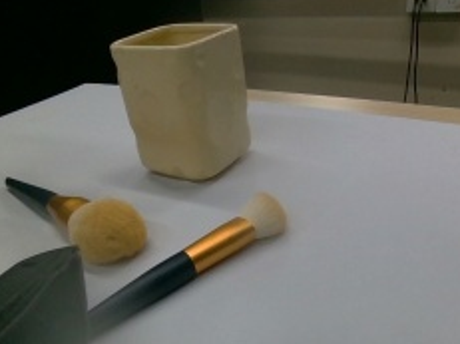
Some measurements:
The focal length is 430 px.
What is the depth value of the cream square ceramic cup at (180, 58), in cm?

Close to 29.7 cm.

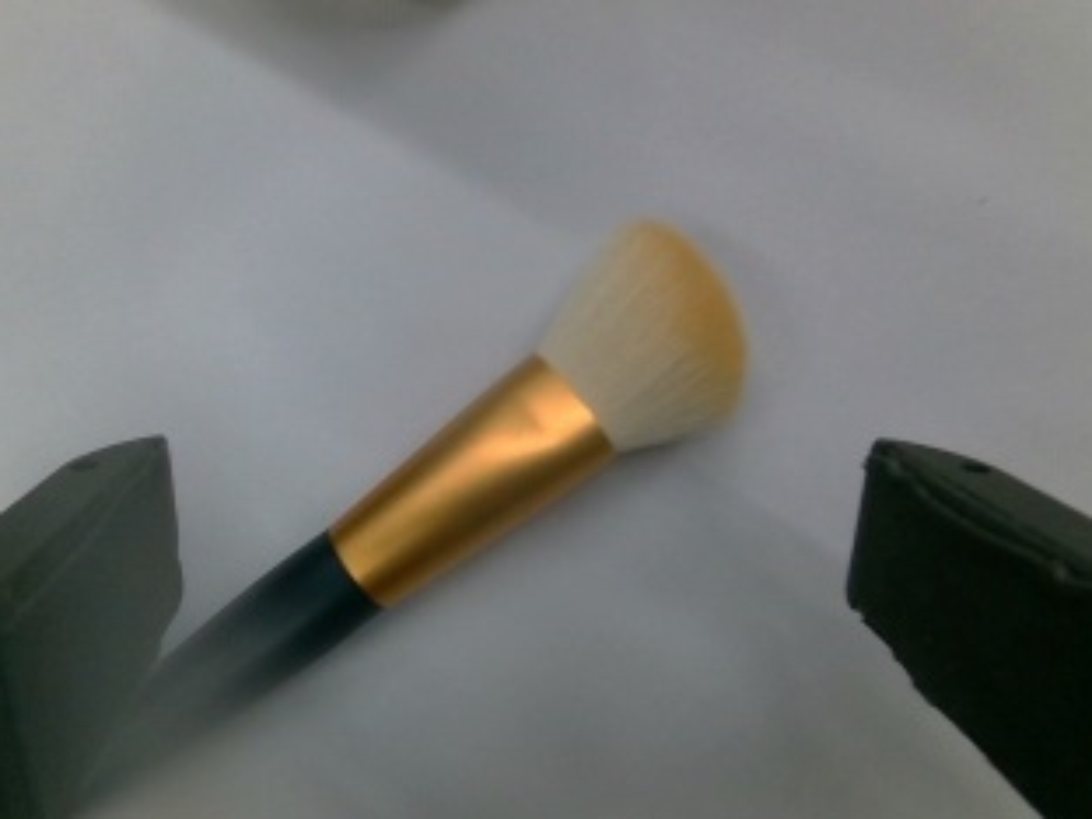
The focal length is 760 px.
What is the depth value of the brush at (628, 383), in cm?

Close to 11.7 cm.

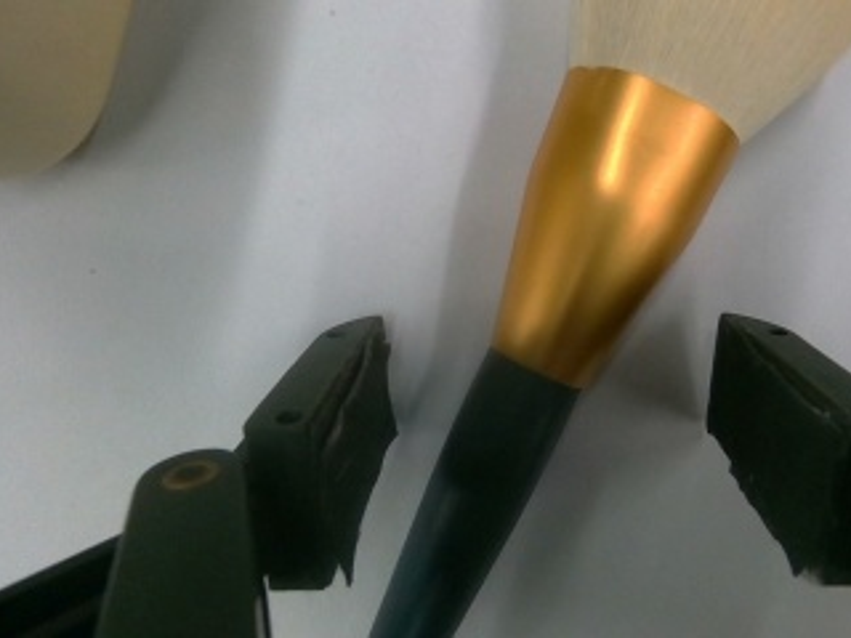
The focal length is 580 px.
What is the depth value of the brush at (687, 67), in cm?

Close to 7.9 cm.

